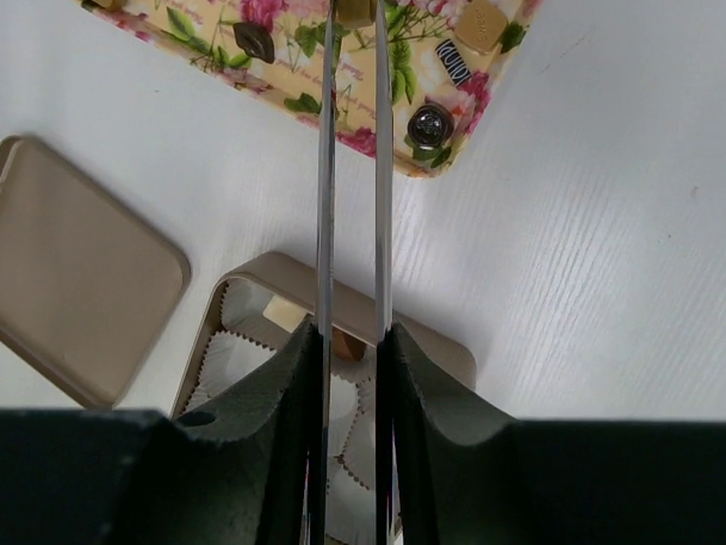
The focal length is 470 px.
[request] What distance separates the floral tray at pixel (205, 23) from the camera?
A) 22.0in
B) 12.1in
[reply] B
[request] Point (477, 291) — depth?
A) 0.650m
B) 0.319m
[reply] B
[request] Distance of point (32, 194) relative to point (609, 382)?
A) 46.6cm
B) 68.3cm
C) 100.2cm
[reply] A
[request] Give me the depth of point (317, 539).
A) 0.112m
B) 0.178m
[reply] A
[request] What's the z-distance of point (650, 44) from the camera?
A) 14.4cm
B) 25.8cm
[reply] B
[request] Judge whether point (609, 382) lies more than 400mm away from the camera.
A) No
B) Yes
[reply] A
